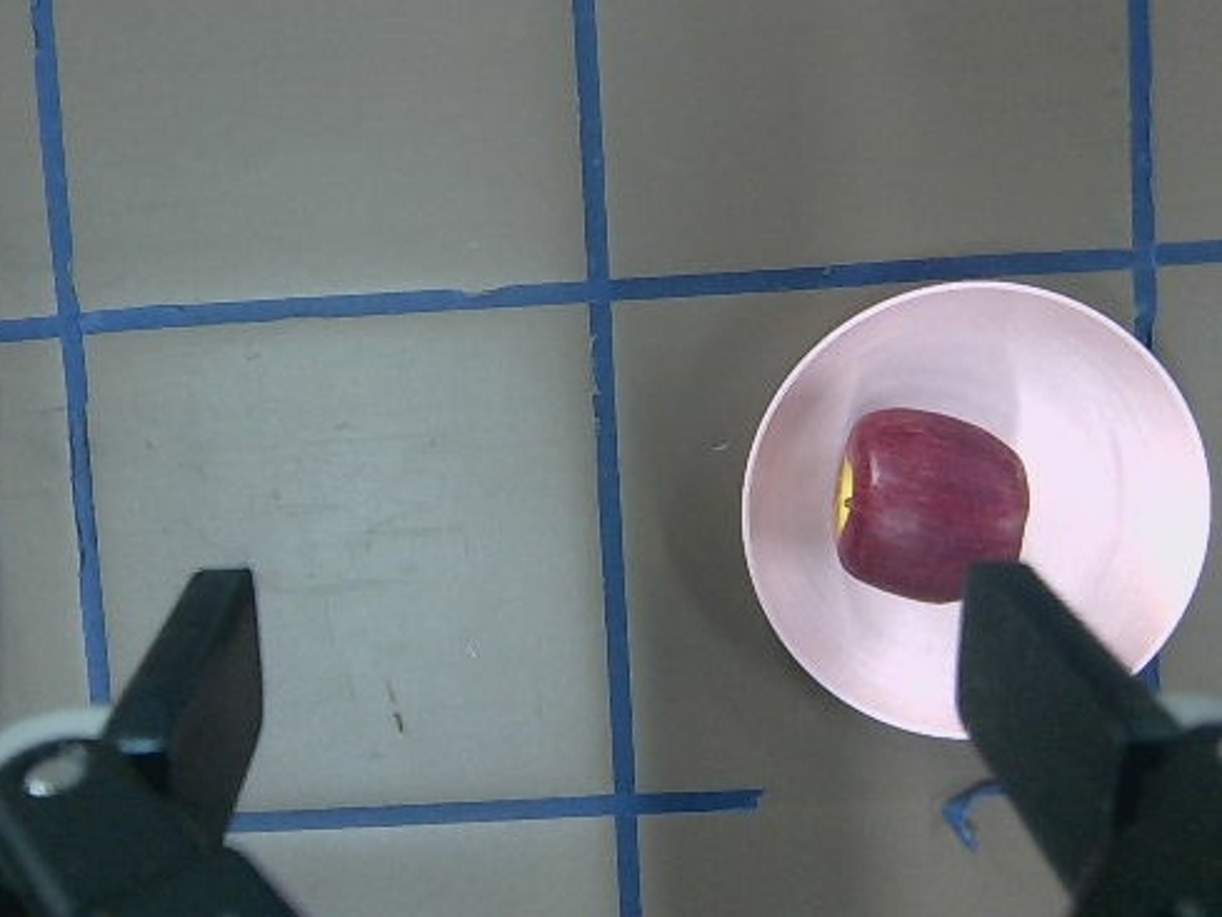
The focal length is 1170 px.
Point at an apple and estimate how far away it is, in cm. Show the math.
Pixel: (933, 493)
Endpoints: (913, 597), (949, 416)
Size in pixels = √((949 − 913)² + (597 − 416)²) = 185 px
Real size ≈ 7.3 cm
Depth = focal length × real size ÷ size in pixels = 1170 × 7.3 ÷ 185 = 46.2 cm
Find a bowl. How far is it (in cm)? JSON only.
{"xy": [1015, 361], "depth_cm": 51.2}
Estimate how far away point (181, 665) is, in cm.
11.9
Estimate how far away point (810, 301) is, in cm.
52.2
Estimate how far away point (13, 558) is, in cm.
53.9
